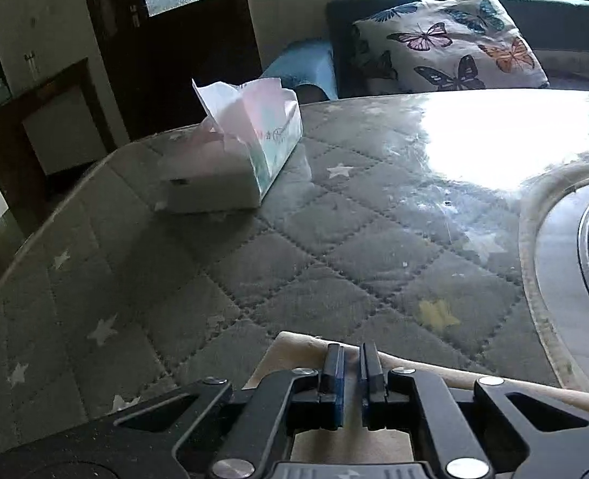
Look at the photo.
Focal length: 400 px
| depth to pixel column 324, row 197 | 0.30 m |
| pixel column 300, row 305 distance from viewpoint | 0.21 m |
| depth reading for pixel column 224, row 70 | 1.98 m |
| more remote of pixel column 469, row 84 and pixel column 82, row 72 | Pixel column 82, row 72 |
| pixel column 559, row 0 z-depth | 1.26 m |
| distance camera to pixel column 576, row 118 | 0.33 m |
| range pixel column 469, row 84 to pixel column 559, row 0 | 0.76 m |
